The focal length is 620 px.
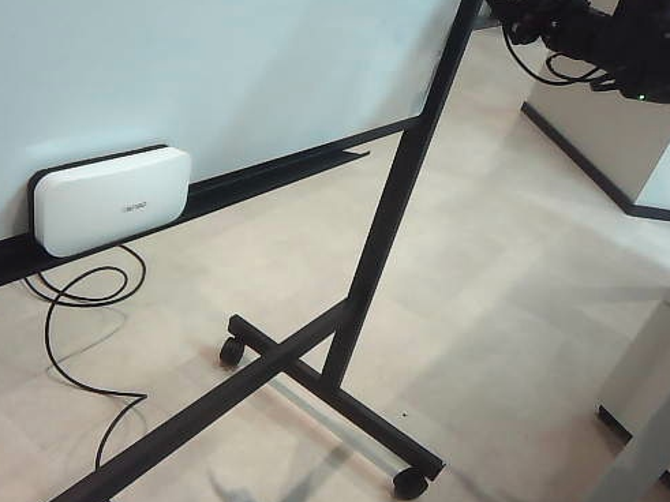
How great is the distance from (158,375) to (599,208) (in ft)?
6.450

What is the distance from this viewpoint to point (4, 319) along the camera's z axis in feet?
4.229

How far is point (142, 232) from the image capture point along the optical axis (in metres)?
0.485

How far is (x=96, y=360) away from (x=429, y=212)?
1.269 m

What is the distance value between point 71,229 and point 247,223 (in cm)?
142.8

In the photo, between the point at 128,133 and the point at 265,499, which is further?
the point at 265,499

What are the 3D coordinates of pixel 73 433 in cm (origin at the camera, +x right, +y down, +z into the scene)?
(-47.3, 32.9, 109.8)

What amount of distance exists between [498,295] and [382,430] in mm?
804

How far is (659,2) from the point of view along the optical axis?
0.683 m

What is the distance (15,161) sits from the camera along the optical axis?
40.0 cm

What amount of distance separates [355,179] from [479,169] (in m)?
0.593

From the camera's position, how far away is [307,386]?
4.010 ft

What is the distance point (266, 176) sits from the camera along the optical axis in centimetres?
62.0

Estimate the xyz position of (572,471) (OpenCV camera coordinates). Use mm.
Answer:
(500, 465, 1303)

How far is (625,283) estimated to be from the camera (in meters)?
2.059

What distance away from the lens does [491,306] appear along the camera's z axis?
5.764 ft

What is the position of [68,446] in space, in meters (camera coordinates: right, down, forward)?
(-0.469, 0.345, 1.072)

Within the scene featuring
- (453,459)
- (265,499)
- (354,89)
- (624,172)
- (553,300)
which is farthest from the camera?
(624,172)

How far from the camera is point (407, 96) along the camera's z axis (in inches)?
32.37

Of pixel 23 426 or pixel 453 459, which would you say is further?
pixel 453 459

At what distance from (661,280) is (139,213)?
2.080m

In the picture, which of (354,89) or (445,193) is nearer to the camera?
(354,89)

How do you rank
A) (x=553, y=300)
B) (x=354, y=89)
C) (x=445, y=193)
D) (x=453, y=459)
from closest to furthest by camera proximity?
(x=354, y=89) → (x=453, y=459) → (x=553, y=300) → (x=445, y=193)
